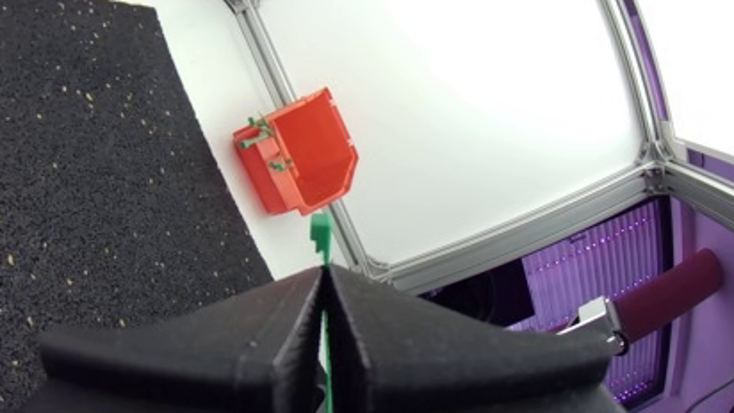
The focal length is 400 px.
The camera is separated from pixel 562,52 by 0.74 m.
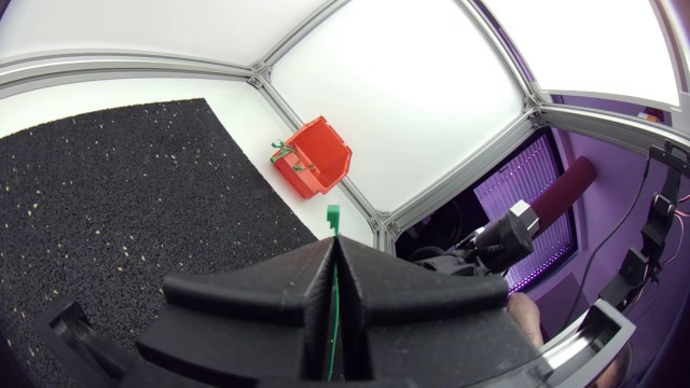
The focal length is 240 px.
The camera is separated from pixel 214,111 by 0.48 m.
